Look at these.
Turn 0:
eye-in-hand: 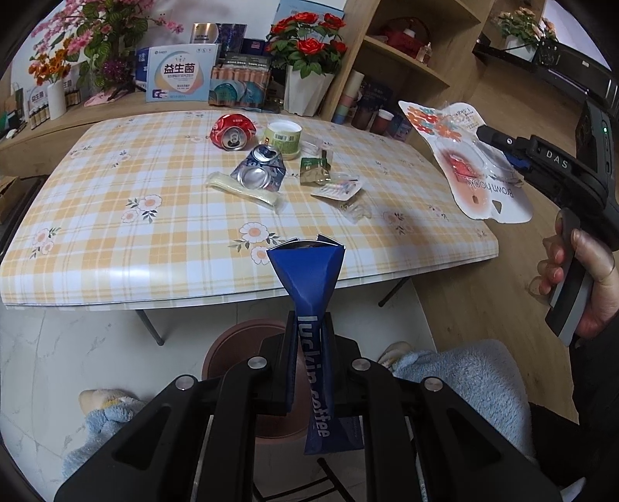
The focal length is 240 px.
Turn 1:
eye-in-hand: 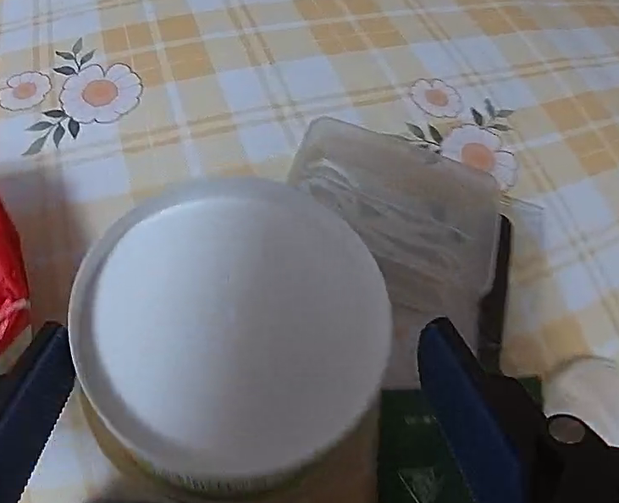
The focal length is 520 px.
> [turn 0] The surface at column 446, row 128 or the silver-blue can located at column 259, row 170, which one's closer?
the surface at column 446, row 128
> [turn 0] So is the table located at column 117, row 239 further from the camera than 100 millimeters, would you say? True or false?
true
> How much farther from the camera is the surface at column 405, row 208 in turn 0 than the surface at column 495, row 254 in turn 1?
287 millimeters
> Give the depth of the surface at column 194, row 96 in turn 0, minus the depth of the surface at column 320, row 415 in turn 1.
556 millimeters
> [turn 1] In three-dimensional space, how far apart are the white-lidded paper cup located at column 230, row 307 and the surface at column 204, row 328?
around 7 millimeters
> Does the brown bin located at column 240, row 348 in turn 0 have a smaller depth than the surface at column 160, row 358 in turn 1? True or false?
false
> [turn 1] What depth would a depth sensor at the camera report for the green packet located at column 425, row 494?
around 147 millimeters
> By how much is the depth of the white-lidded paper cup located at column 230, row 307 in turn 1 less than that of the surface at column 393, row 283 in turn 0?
911 millimeters
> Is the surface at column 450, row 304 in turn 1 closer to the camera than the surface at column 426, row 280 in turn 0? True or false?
true
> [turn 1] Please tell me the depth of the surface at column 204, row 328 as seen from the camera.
around 112 millimeters
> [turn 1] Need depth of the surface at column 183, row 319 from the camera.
around 112 millimeters
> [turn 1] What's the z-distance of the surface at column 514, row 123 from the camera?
around 244 millimeters
